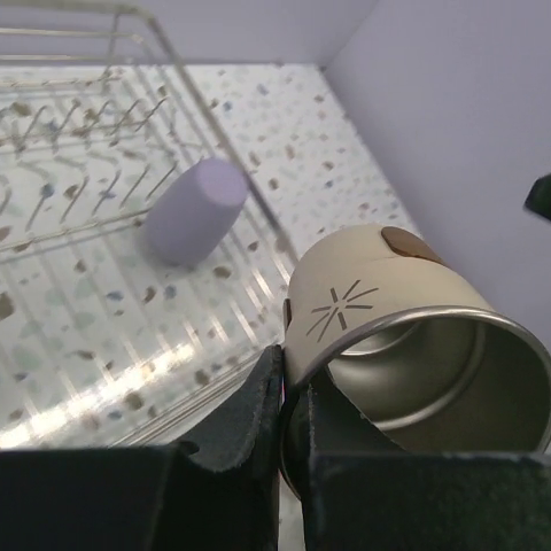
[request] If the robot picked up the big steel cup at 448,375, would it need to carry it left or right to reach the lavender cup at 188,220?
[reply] Left.
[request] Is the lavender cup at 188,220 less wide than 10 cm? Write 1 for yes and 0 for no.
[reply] 1
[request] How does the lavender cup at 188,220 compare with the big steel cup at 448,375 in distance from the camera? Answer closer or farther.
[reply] Farther.
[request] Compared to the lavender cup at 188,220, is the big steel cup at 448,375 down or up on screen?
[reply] Down.
